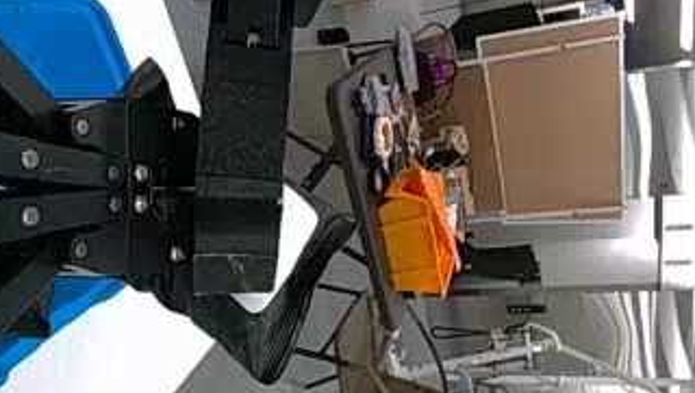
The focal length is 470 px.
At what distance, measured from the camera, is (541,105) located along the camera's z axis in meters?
3.110

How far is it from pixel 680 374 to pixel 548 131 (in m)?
2.900

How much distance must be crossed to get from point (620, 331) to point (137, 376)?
185.27 inches

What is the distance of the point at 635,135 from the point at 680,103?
362mm

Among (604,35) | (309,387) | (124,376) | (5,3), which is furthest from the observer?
(604,35)

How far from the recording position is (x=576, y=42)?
115.25 inches

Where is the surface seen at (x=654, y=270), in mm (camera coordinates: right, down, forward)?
(2799, 675, 4089)

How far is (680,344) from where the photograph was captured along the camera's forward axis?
409.2 cm

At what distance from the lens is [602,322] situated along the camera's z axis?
4226mm

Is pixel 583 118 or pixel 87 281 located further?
pixel 583 118

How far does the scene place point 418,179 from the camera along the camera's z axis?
128.8cm

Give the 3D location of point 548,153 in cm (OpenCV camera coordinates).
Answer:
(141.0, -30.5, 320.0)

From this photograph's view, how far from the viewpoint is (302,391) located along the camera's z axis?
2.391 m

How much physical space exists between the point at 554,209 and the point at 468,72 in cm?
117.6

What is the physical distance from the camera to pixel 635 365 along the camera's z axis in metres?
4.222

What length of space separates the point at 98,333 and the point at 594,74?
3.225 meters

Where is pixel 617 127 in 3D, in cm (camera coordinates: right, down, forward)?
(181.0, -46.6, 300.6)

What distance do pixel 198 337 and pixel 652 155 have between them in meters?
3.660

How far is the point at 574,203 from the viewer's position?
3266 mm

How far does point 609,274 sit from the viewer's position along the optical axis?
423.5 centimetres

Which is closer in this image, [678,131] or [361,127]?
[361,127]

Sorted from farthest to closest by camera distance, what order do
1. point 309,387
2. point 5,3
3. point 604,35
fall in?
1. point 604,35
2. point 309,387
3. point 5,3

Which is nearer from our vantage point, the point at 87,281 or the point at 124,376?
the point at 87,281
